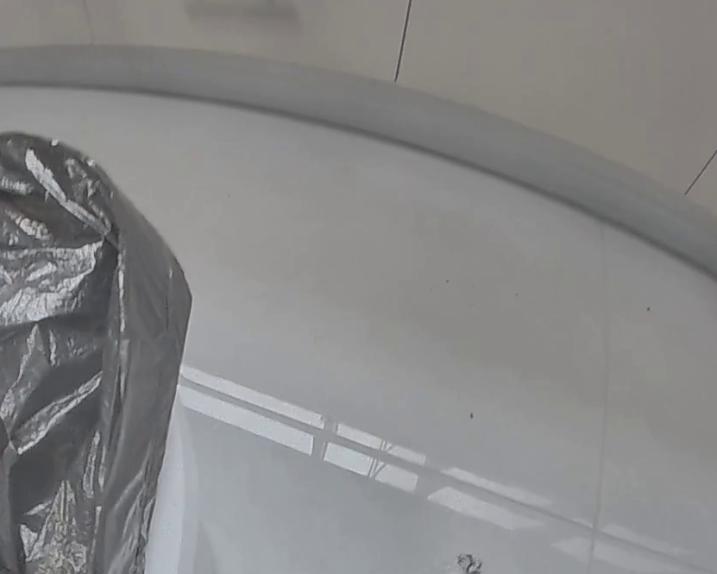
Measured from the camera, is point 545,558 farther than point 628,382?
no

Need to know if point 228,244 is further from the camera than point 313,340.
yes

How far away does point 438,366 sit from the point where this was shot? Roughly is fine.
Roughly 428 mm.

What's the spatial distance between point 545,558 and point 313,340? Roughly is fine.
About 287 mm, straight-line.

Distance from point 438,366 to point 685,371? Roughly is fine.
My estimate is 327 mm.

